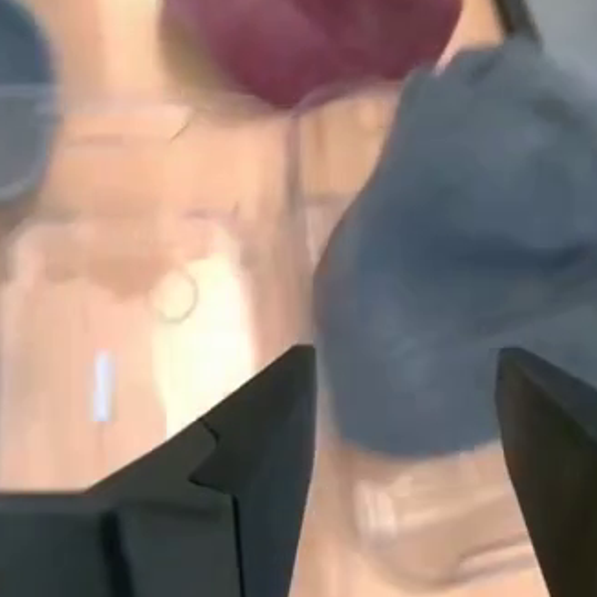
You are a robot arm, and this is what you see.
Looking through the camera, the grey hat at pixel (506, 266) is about 25.7 cm away.
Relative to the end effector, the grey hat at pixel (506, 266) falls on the right.
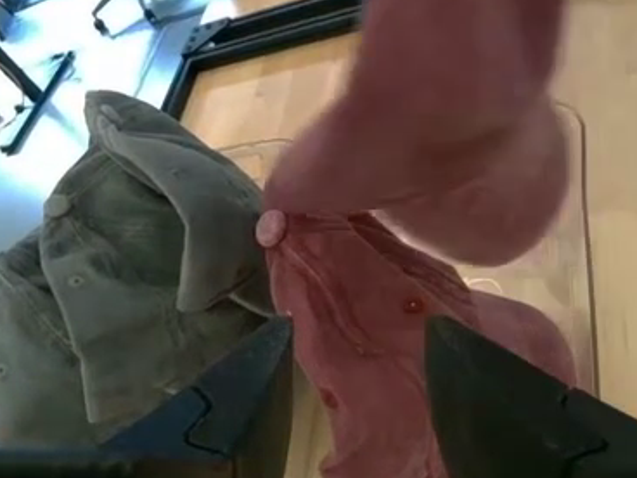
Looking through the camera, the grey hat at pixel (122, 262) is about 31.2 cm away.
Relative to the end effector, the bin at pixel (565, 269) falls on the right.
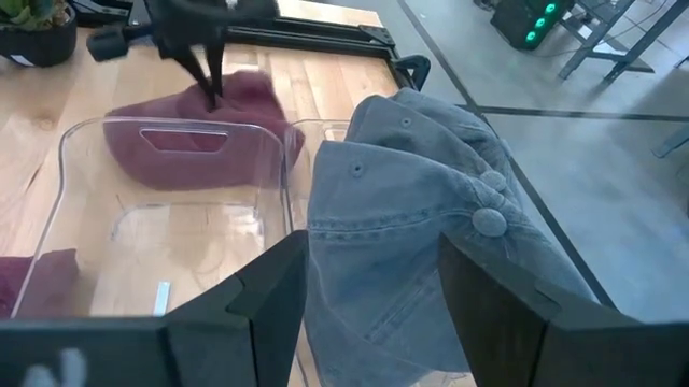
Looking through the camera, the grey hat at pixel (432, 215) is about 18.4 cm away.
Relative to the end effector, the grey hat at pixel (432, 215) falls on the right.
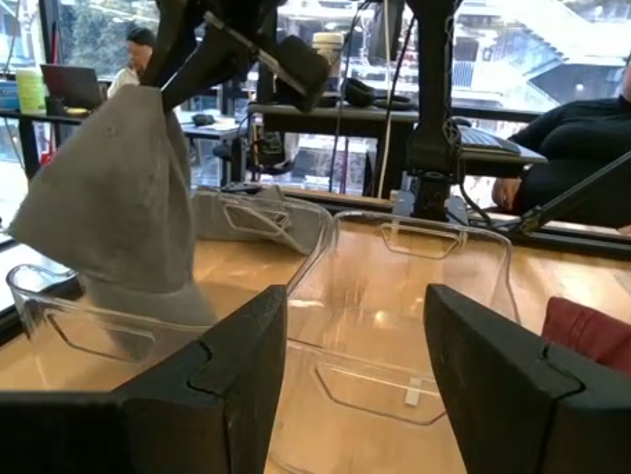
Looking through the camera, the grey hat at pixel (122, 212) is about 25.7 cm away.
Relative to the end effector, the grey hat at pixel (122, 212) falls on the left.
